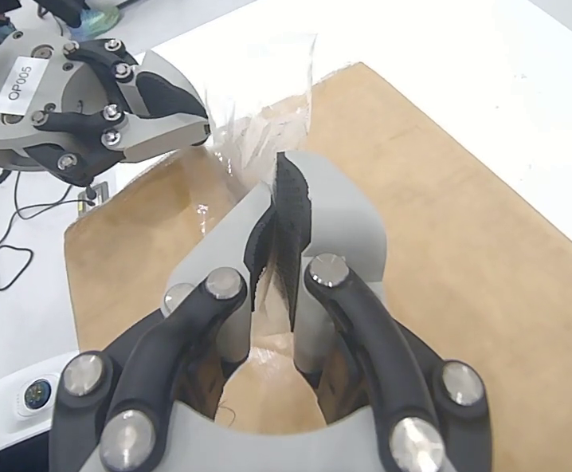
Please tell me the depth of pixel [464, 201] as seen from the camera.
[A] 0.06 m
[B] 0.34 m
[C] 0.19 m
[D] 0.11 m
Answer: [C] 0.19 m
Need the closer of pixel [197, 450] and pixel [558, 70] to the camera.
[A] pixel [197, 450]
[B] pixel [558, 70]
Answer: [A] pixel [197, 450]
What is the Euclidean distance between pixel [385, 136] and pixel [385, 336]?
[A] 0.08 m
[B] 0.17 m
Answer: [B] 0.17 m
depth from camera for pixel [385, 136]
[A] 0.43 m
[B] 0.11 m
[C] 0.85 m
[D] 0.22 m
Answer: [D] 0.22 m
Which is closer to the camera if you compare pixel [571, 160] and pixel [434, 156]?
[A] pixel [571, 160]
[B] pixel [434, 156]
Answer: [B] pixel [434, 156]
